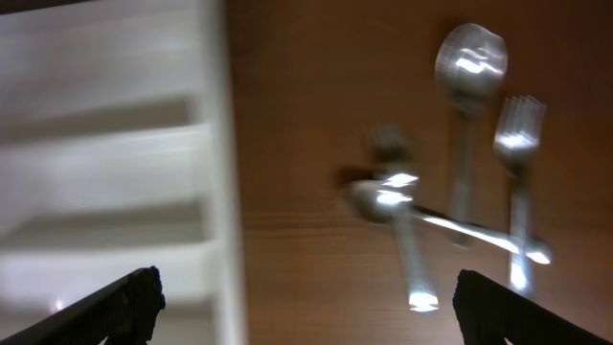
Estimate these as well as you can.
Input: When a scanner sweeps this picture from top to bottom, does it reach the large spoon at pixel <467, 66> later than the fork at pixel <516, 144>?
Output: No
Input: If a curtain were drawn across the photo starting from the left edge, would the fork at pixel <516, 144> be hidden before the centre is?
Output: No
